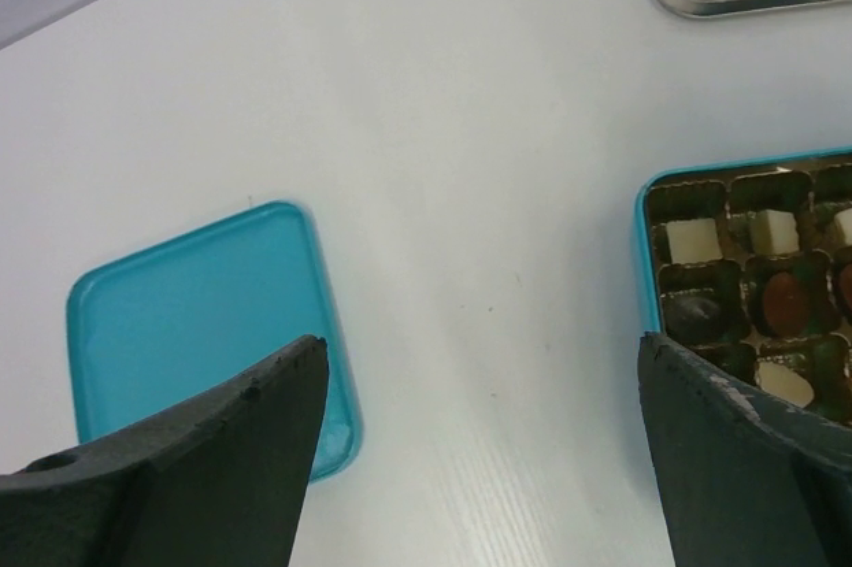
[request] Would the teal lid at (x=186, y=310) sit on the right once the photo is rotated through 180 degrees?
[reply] Yes.
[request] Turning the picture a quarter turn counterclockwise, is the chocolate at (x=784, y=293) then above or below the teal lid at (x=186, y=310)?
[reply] Above.
